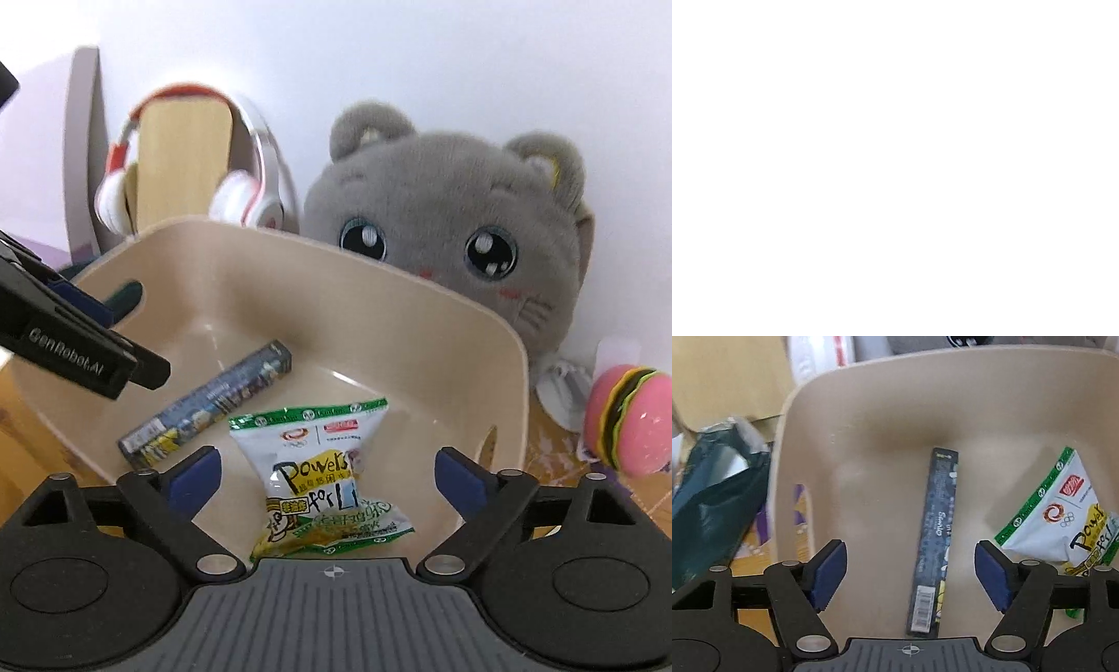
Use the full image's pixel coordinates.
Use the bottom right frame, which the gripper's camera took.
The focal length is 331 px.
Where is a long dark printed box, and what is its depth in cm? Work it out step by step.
Pixel: (935, 533)
Opposite edges: (918, 541), (949, 546)
Apparent size = √((949 − 918)² + (546 − 541)²) = 31 px
Physical size ≈ 2.5 cm
Distance = focal length × physical size ÷ apparent size = 331 × 2.5 ÷ 31 = 26.7 cm
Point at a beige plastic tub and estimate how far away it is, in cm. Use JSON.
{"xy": [1000, 367], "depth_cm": 24.6}
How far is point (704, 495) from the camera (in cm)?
22.6
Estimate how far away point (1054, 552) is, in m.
0.22
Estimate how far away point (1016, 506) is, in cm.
29.6
